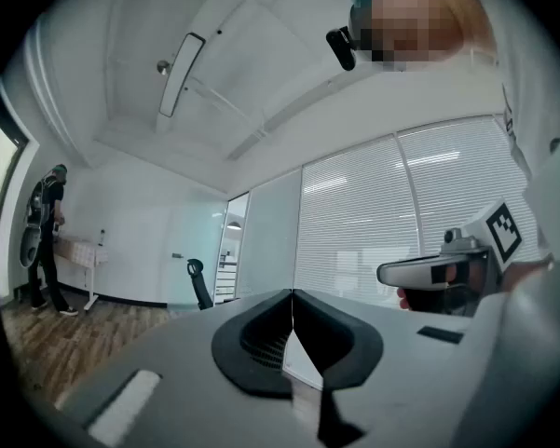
In camera coordinates, the spot at <305, 115> has a depth of 189 cm.
The distance between the lens and the spot at <261, 150> is 255 cm.
Between the spot at <240, 129> and the spot at <365, 197>, the distance is 259 cm.
